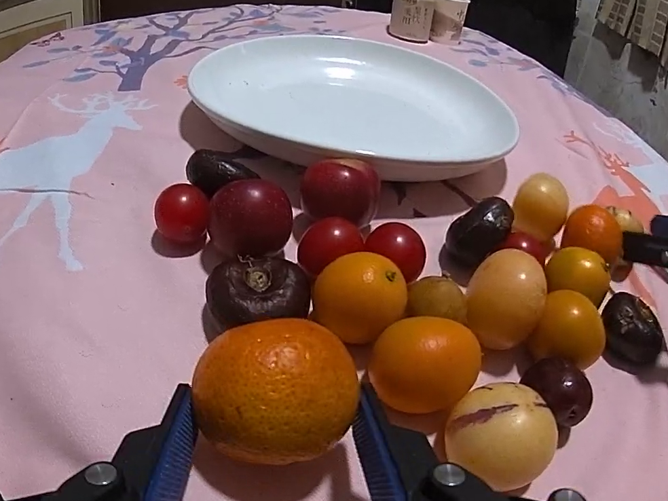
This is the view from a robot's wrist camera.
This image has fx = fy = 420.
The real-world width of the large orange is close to 1.7 inches.
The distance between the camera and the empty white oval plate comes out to 12.1 inches.
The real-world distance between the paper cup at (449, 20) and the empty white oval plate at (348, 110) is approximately 16.4 inches.
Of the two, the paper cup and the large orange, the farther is the paper cup.
